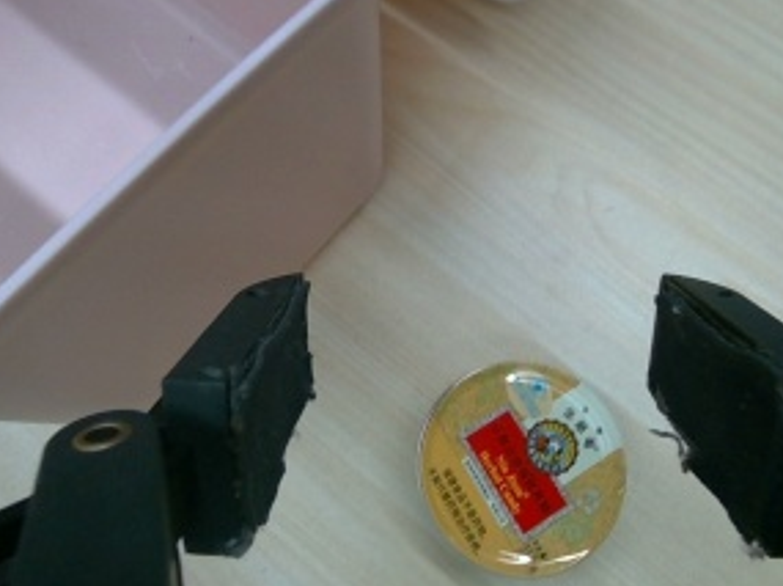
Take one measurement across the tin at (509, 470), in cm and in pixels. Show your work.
Real size ~ 6.8 cm
Edge pixels: (421, 470), (625, 470)
Size in the image = 625 - 421 = 204 px
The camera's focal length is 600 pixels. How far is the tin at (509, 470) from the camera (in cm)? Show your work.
Depth = focal length * real size / size in the image = 600 * 6.8 / 204 = 20.0 cm
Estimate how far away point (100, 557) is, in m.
0.05
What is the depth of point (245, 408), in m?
0.07
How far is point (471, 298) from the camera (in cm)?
23.8
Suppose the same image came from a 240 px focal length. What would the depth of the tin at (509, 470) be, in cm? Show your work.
Depth = focal length * real size / size in the image = 240 * 6.8 / 204 = 8.0 cm
